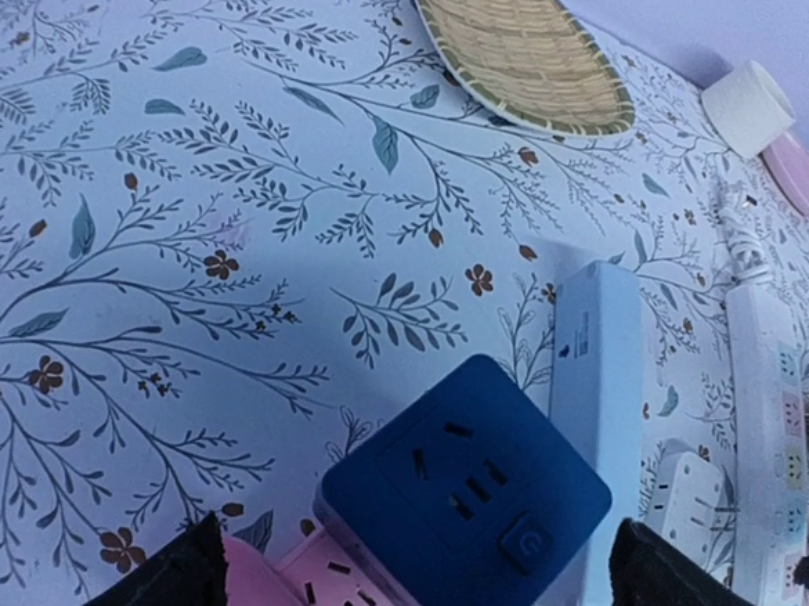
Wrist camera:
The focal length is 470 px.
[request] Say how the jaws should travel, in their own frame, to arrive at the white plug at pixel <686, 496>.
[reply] right 15.8 cm, down 10.7 cm and forward 10.2 cm
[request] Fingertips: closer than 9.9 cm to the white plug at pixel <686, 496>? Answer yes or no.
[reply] no
